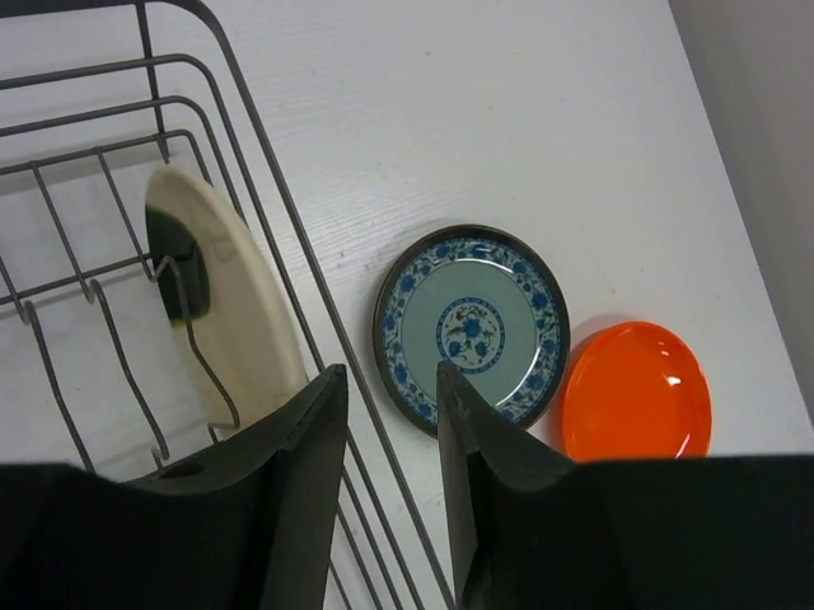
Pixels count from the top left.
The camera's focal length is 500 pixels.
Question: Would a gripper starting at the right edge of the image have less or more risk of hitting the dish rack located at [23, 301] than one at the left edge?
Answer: Less

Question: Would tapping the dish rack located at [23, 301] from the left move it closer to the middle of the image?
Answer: Yes

